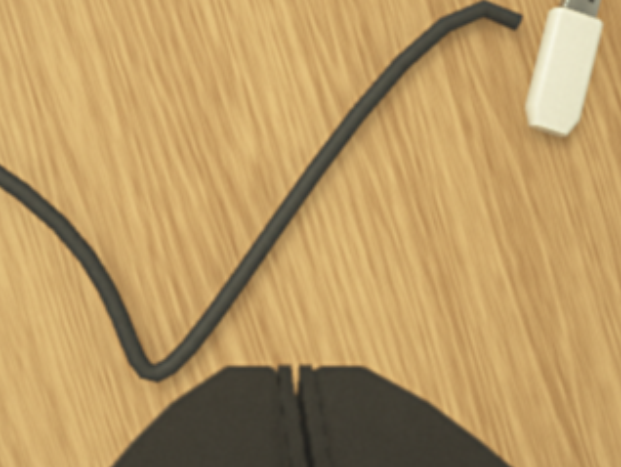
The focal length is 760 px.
Work out how far the point at column 190, row 192 is from the camera's viewpoint. Reply in plain English.
From where the picture was taken, the point at column 190, row 192 is about 0.236 metres away.
How much distance separates the camera from the plug at column 565, row 59? Reply in plain English.
The image puts the plug at column 565, row 59 at a depth of 0.259 metres.
Distance of the point at column 418, row 167 from the lens? Reply in plain English.
Relative to the camera, the point at column 418, row 167 sits at a depth of 0.254 metres.
The point at column 254, row 96 closer than 0.5 metres to the lens? Return a boolean.
True
From the camera's point of view, is the point at column 432, row 292 more than 0.2 metres away? Return a boolean.
True
Camera distance of the point at column 94, row 73? Reply in plain English.
The estimated depth of the point at column 94, row 73 from the camera is 0.228 metres.
Find the distance between the point at column 395, row 301 and the camera. Reply in plain English.
From the lens, the point at column 395, row 301 is about 0.252 metres away.
Say whether the point at column 43, row 352 is located less than 0.1 metres from the camera that shot this. Return a boolean.
False
